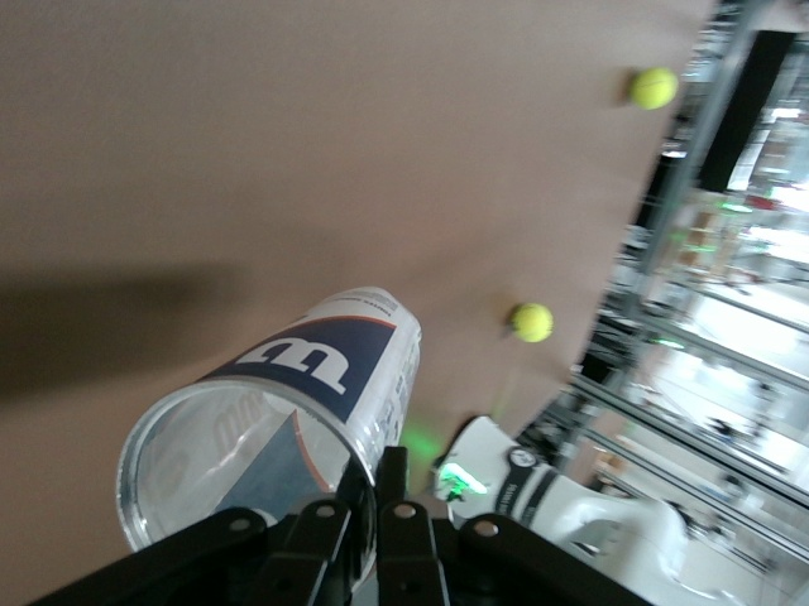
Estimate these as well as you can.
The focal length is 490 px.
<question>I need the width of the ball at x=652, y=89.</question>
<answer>7.4 centimeters.</answer>
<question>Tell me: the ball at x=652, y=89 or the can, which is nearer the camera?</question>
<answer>The can.</answer>
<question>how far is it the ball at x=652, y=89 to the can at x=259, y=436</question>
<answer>92.8 centimeters.</answer>
